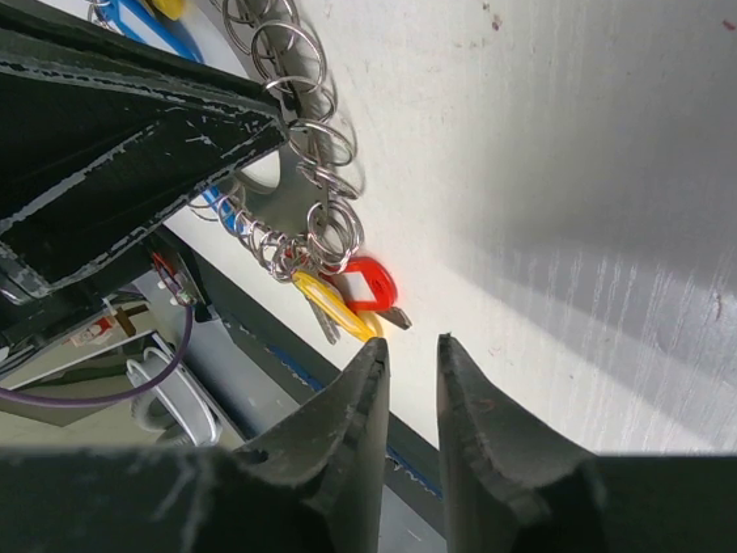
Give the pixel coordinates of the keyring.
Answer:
(313, 156)

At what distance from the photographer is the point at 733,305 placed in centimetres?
10.2

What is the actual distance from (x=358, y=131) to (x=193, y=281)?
13.40 inches

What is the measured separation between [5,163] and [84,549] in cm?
14.0

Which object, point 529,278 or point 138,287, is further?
point 138,287

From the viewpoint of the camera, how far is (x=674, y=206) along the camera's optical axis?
10.0 centimetres

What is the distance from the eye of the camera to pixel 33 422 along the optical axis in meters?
0.956

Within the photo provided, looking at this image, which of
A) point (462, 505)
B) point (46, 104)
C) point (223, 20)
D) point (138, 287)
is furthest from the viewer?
point (138, 287)

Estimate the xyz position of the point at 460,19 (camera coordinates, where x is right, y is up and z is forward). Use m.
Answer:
(0.019, 0.053, 0.115)

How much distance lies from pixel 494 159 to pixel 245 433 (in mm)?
806

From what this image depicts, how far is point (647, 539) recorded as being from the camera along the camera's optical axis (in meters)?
0.029

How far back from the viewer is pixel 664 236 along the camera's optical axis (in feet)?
0.346

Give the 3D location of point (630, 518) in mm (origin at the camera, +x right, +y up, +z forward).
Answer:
(14, -13, 29)

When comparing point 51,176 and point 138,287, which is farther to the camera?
point 138,287

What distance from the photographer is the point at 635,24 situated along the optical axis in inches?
3.44

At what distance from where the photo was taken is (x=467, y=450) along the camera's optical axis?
0.250 feet

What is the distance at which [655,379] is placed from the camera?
0.130 metres
